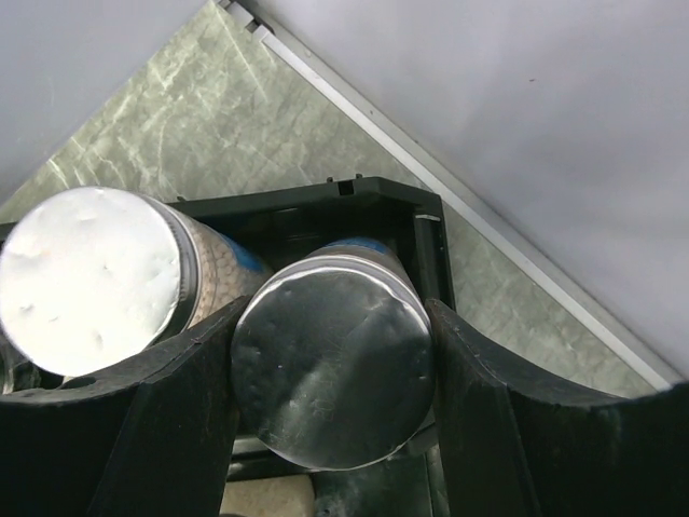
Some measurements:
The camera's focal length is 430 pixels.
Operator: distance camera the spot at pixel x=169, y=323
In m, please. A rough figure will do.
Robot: 0.12 m
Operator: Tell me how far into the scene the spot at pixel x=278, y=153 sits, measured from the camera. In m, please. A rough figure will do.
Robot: 0.29 m
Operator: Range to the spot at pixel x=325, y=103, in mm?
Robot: 292 mm
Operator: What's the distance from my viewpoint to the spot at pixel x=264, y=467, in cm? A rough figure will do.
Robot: 19 cm
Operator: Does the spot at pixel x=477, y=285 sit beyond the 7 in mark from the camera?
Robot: yes
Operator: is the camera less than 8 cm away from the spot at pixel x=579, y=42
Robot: no
